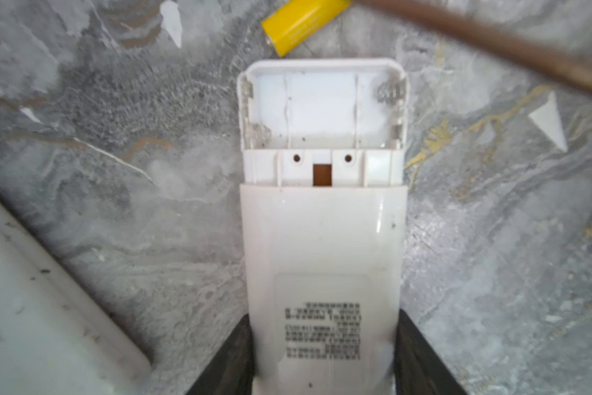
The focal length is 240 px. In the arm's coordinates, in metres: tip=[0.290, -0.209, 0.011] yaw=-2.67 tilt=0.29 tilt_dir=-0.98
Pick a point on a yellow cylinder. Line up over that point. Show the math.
Yellow cylinder: pixel (318, 4)
Where the gripper would land: (319, 327)
Gap right in the image ≈ 0.000 m
Gap up in the image ≈ 0.106 m
Image right, in the arm's axes = (cos(yaw), sin(yaw)) = (cos(-2.67), sin(-2.67)) = (-0.891, -0.454)
Image up, in the arm's axes = (-sin(yaw), cos(yaw)) = (0.454, -0.891)
Move = gap right × image right + gap up × image up = 0.000 × (-0.891, -0.454) + 0.106 × (0.454, -0.891) = (0.048, -0.094) m
New position = tip + move = (0.290, -0.209) + (0.048, -0.094) = (0.338, -0.303) m
Distance to move = √(0.048² + (-0.094)²) = 0.106 m
Lined up already (within 0.02 m)? 0.106 ≥ 0.02, so no
